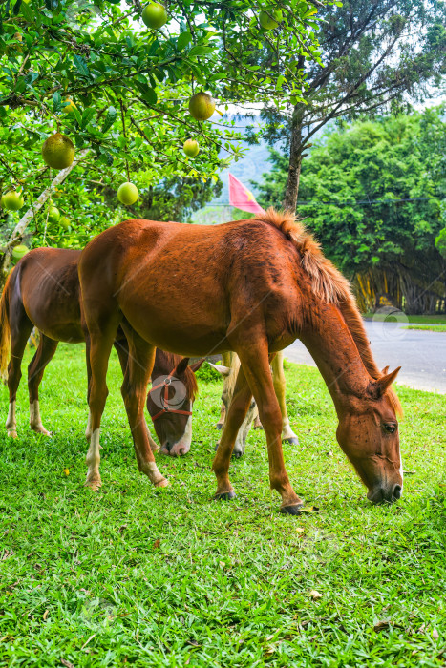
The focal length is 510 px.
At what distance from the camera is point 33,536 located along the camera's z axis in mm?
3053

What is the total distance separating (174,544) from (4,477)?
193cm

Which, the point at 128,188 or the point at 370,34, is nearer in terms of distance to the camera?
the point at 128,188

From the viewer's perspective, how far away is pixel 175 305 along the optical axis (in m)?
3.48

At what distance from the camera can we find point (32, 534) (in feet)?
10.1

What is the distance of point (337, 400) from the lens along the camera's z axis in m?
3.31

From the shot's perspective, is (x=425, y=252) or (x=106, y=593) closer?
(x=106, y=593)

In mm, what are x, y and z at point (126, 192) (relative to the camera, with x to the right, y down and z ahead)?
(-695, -1022, 3682)

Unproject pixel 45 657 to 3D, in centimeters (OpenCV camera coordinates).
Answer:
(-69, 127, 200)

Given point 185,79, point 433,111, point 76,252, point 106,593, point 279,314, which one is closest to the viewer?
point 106,593

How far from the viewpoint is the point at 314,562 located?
2.66 meters

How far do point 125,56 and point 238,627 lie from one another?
9.35 ft

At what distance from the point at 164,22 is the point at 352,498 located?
10.4 feet

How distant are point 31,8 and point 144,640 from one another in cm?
296

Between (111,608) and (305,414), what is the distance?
4.65 meters

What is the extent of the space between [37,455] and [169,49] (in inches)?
143

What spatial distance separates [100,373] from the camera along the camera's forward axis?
4043mm

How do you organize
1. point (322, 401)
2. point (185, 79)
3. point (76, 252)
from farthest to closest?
point (322, 401)
point (76, 252)
point (185, 79)

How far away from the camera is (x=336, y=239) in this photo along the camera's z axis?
2964 cm

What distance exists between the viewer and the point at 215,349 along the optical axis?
359 cm

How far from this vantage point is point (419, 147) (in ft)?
91.8

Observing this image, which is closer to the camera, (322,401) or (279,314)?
(279,314)

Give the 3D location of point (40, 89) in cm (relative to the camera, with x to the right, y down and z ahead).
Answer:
(-138, -185, 386)
